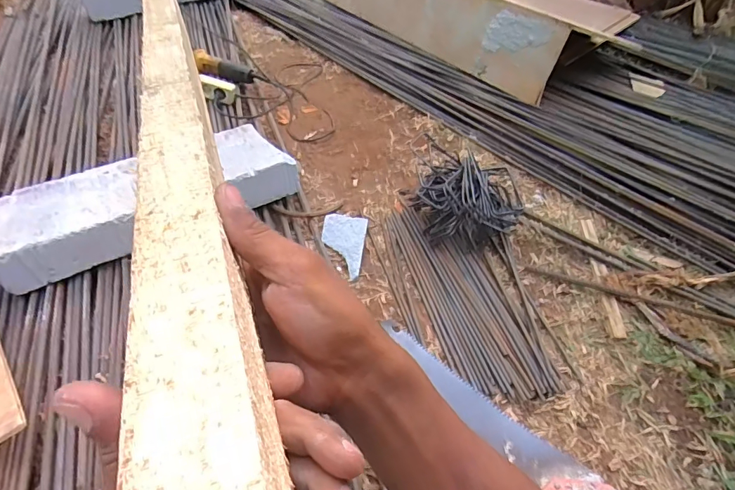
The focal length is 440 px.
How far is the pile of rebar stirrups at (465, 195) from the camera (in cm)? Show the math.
Edges: (421, 178), (518, 221)
True span ~ 24.5 cm
Span in pixels = sqrt((518 - 421)**2 + (221 - 178)**2) = 106 px
Depth = focal length * true span / span in pixels = 440 * 24.5 / 106 = 101.7 cm
